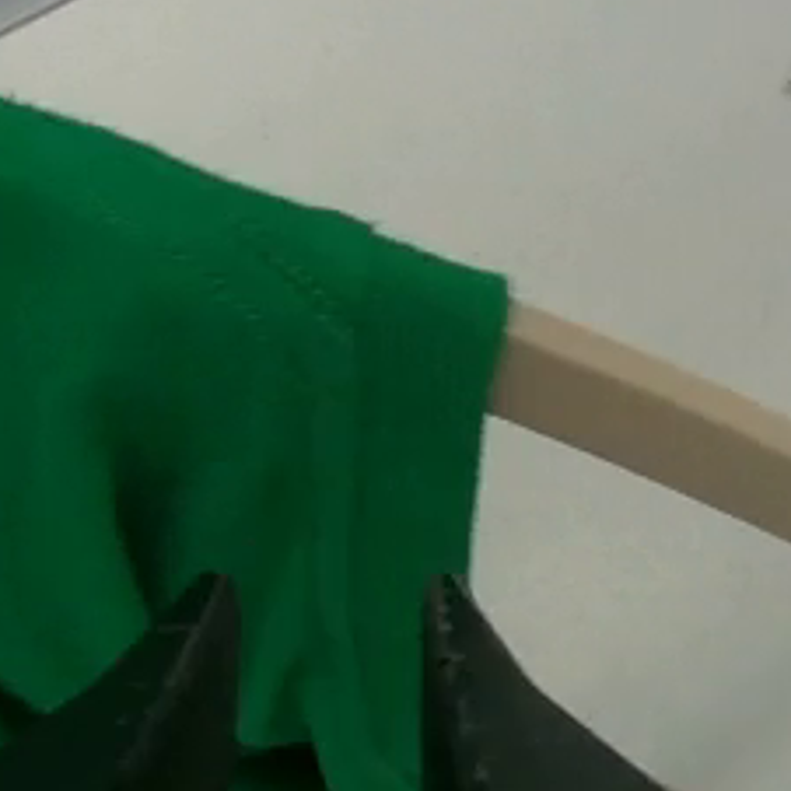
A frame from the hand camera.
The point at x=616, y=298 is 0.0 cm above the table.
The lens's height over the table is 52.1 cm.
